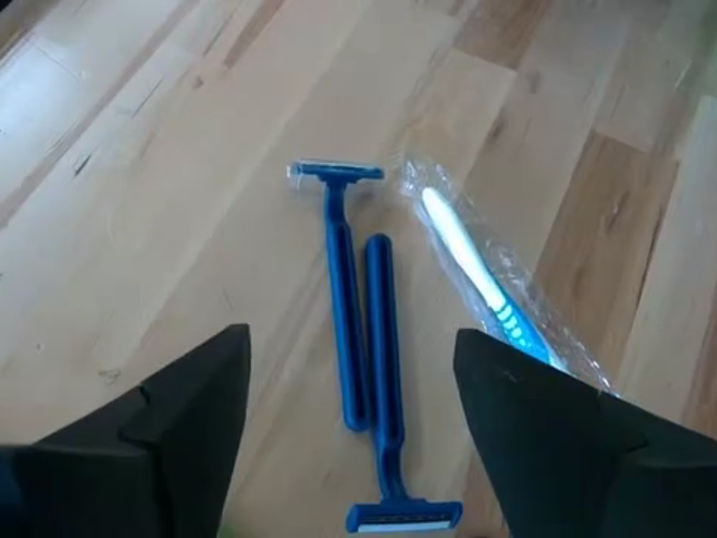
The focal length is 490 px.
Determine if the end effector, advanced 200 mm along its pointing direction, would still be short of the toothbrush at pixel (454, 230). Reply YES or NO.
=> NO
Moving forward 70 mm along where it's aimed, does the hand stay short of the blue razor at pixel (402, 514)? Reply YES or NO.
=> NO
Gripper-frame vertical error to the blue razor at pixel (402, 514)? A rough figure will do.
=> Should be 81 mm down.
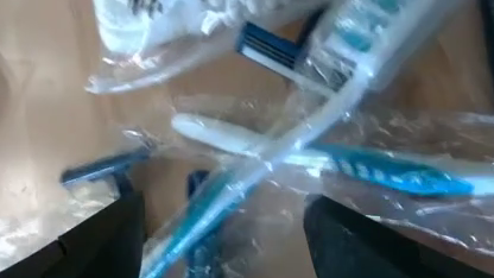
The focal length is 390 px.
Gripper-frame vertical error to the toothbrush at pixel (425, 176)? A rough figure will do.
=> Should be 18 mm up.
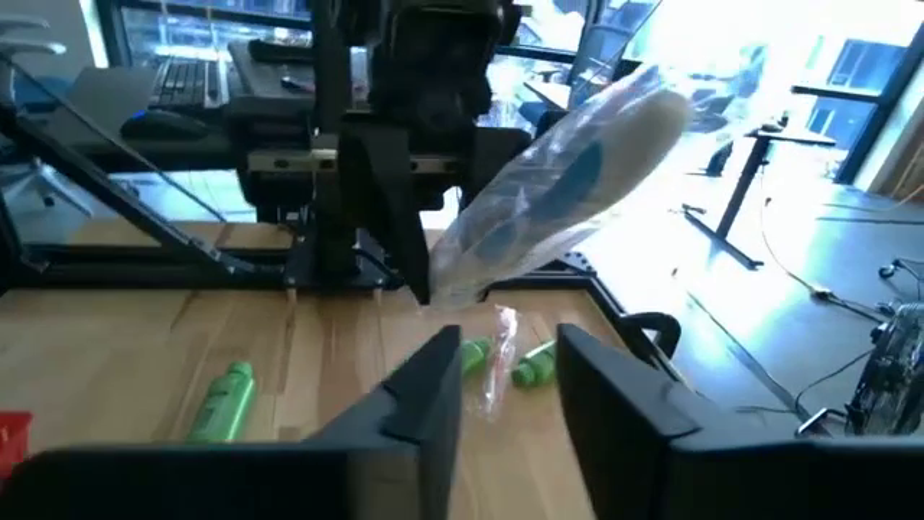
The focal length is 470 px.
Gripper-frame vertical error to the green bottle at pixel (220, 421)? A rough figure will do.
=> Should be 210 mm down.
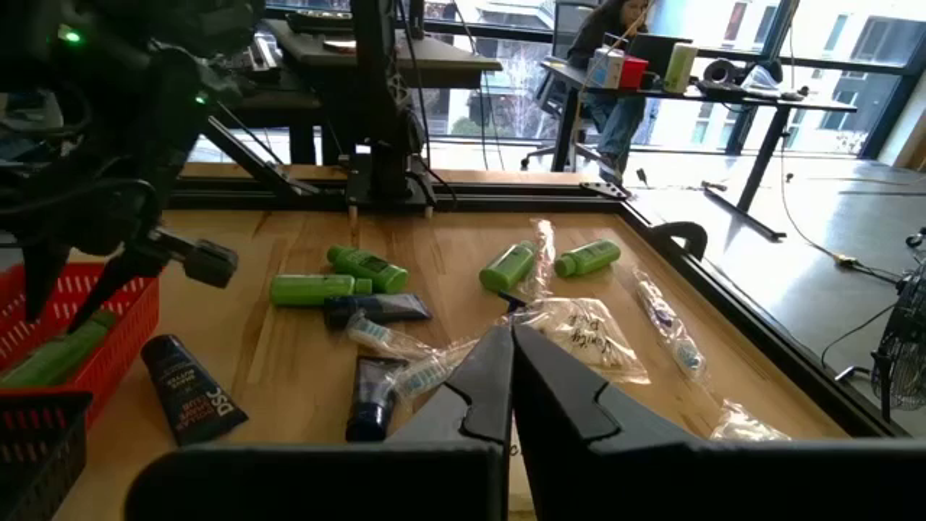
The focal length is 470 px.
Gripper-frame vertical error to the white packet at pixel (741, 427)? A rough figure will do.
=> Should be 200 mm down.
